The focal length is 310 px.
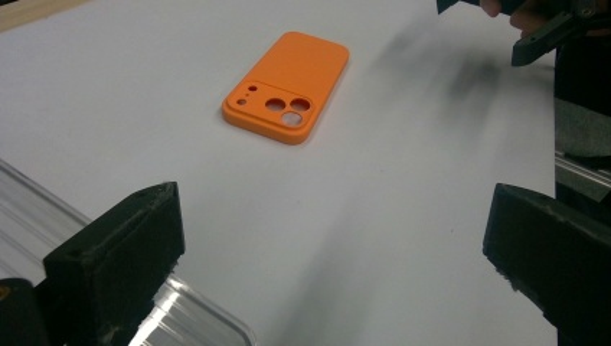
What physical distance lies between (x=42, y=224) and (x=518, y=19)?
0.414 m

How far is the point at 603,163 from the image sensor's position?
1.224 metres

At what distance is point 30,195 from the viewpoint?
0.193 meters

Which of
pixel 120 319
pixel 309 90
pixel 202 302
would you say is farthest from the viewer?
pixel 309 90

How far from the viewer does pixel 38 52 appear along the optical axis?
0.278 metres

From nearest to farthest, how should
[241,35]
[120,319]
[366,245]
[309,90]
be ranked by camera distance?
[120,319]
[366,245]
[309,90]
[241,35]

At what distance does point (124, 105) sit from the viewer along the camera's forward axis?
25.1 cm

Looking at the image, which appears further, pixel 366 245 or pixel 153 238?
pixel 366 245

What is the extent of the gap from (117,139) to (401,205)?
0.213 m

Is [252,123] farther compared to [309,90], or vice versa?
[309,90]

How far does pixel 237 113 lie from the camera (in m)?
0.246

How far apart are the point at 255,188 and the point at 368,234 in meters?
0.083

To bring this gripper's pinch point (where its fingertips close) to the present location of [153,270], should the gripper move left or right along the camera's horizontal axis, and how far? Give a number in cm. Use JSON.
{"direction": "left", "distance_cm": 4.5}

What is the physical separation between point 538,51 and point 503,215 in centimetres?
22.2

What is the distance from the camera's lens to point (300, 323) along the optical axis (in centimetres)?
16.7

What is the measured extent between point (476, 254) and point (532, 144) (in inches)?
5.92

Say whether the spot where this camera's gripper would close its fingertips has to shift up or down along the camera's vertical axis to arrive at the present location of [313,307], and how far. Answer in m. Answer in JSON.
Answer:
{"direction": "down", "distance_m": 0.067}

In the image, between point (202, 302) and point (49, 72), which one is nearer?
point (202, 302)

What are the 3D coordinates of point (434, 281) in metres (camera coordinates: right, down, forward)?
(0.080, 0.067, 0.193)

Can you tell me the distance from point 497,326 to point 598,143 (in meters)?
1.702

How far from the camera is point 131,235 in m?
0.065

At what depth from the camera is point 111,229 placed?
0.062 meters

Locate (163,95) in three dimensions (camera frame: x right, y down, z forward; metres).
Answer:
(-0.120, -0.065, 0.264)

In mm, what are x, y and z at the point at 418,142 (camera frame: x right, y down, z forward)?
(98, -27, 271)

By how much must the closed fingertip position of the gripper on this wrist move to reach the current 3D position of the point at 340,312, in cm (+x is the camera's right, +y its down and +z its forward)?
(1.0, 7.0, 6.0)

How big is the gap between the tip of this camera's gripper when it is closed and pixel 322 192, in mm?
110

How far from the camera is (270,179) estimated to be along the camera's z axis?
225 millimetres
